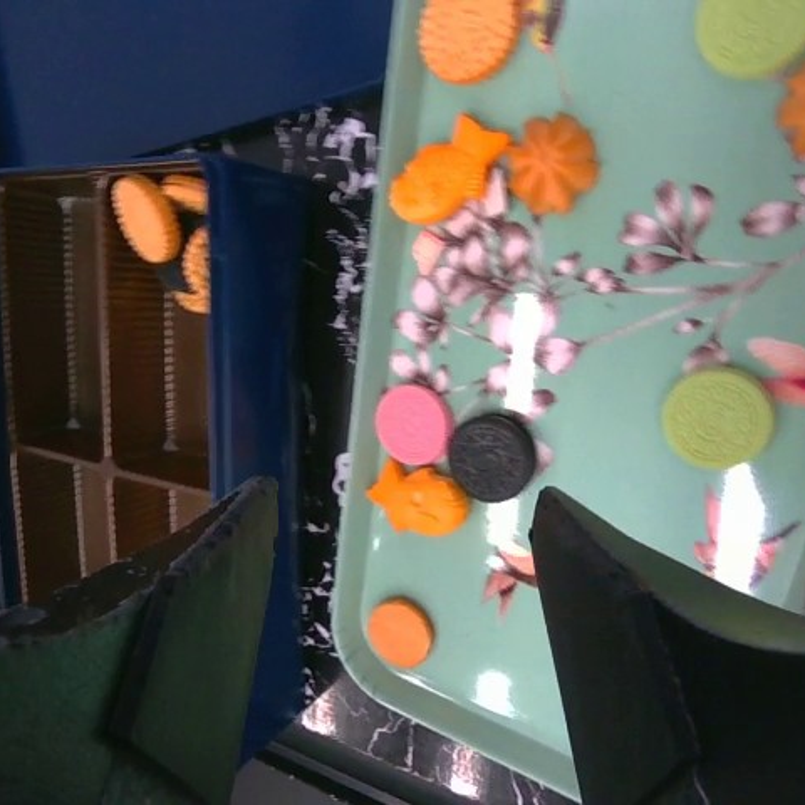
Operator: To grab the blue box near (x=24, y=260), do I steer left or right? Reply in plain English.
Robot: Left for the blue box near (x=24, y=260).
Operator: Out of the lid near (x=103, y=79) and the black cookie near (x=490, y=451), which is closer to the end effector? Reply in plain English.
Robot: The closer one is the black cookie.
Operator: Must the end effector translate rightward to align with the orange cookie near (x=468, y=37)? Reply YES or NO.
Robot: YES.
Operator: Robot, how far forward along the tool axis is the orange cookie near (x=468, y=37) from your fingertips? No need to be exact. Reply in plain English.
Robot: Around 24 centimetres forward.
